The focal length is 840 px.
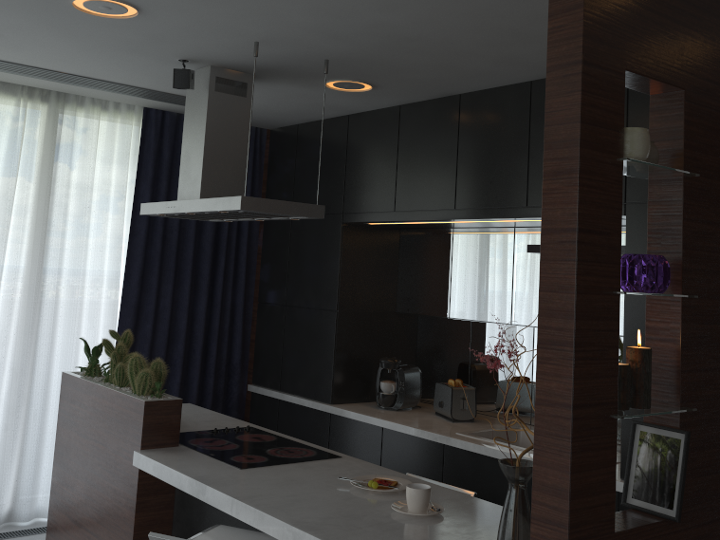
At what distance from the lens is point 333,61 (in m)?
3.91

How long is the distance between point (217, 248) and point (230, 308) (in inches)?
16.8

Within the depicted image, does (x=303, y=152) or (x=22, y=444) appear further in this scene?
(x=303, y=152)

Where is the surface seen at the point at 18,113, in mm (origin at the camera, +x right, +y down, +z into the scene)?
(-2023, -928, 4965)

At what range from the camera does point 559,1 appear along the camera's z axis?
1995 millimetres

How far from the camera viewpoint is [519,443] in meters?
4.70

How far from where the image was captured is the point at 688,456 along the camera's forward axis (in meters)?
2.23

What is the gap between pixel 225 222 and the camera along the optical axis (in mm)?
5796

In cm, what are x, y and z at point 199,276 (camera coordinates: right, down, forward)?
(-108, 4, 573)

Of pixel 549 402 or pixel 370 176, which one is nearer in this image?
pixel 549 402

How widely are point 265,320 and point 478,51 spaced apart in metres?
2.86

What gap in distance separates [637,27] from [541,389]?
0.95m

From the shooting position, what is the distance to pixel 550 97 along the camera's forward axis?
6.59 feet

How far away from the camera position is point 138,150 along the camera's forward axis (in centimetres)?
543

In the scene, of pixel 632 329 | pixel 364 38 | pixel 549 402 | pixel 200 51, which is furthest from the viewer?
pixel 200 51

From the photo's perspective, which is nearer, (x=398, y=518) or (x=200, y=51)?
(x=398, y=518)

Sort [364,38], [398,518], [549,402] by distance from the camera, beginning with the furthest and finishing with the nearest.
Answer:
1. [364,38]
2. [398,518]
3. [549,402]

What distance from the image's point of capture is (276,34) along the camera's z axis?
3520mm

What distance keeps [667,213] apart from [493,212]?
6.46 ft

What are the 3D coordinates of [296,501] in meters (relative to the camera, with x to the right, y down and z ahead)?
(-0.22, 0.79, 3.01)

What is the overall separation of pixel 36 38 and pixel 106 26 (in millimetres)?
494

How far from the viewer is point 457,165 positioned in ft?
14.5

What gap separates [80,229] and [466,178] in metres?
2.46
